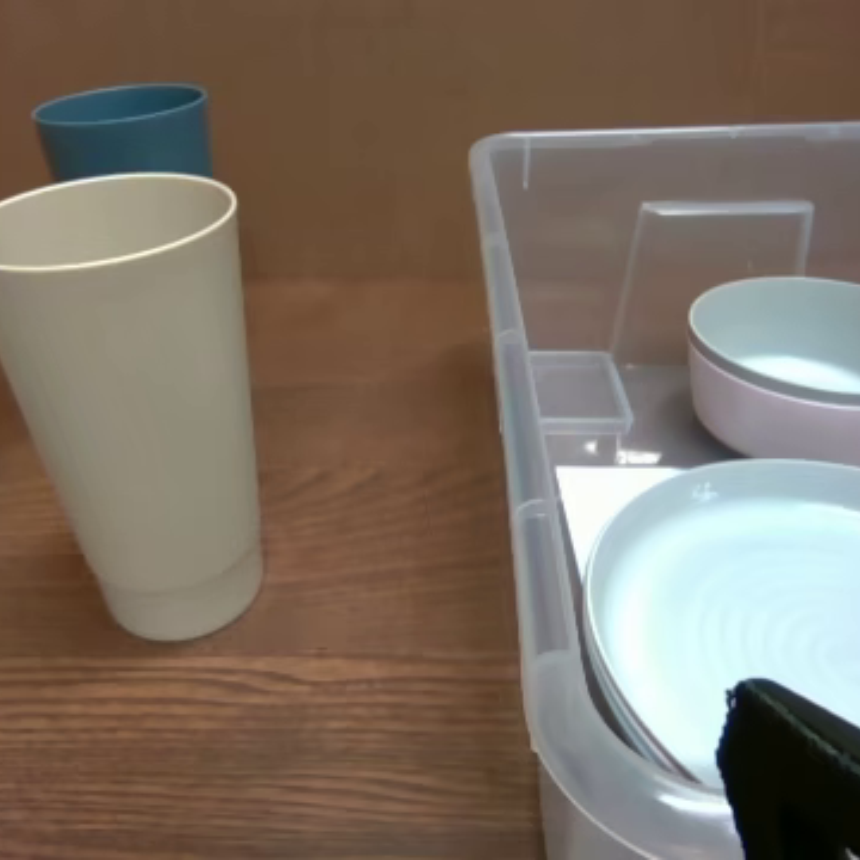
the beige cup at (125, 416) how wide
Give it in cm. Say it as you would aloud.
=> Eight centimetres.
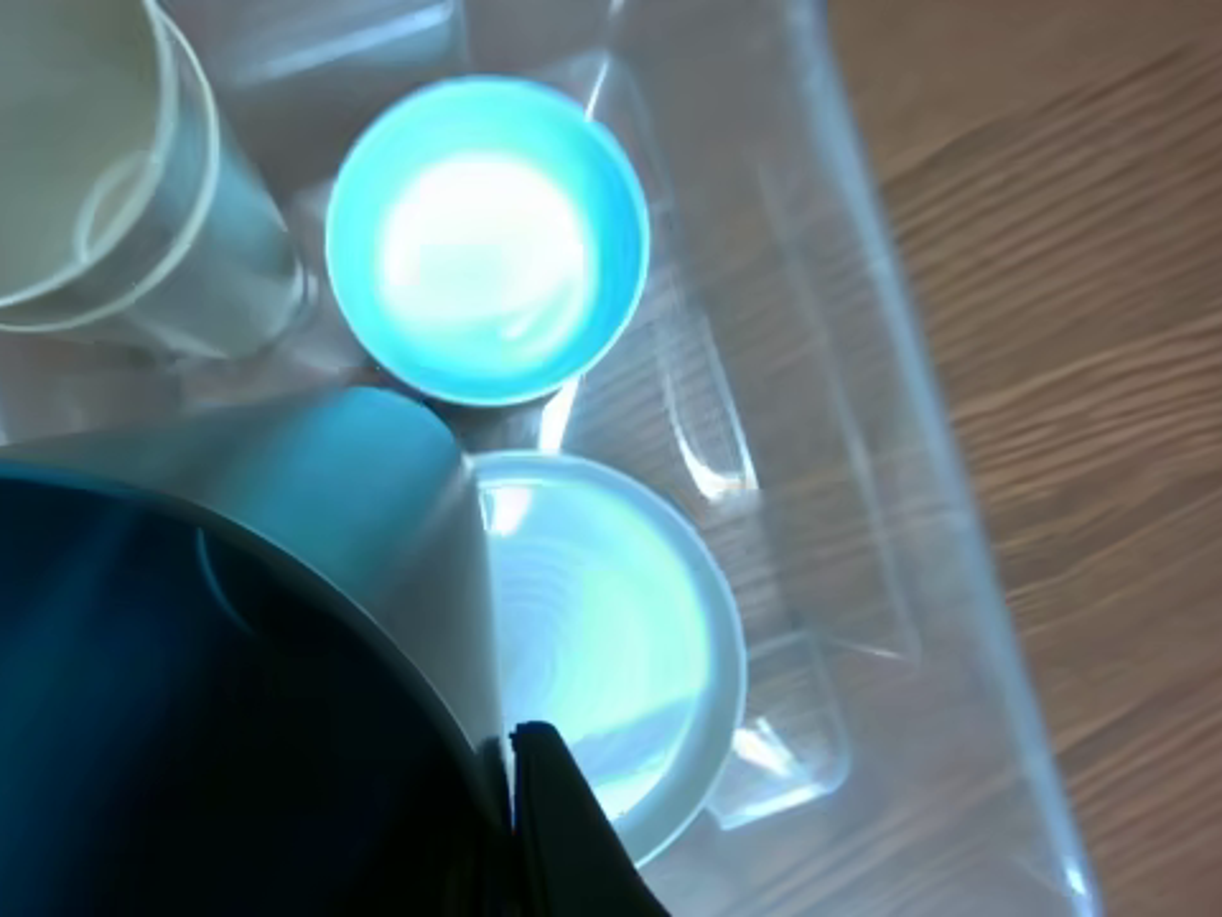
the small light-blue round bowl how wide
Give it in cm. Say it as you would aloud.
=> Twelve centimetres.
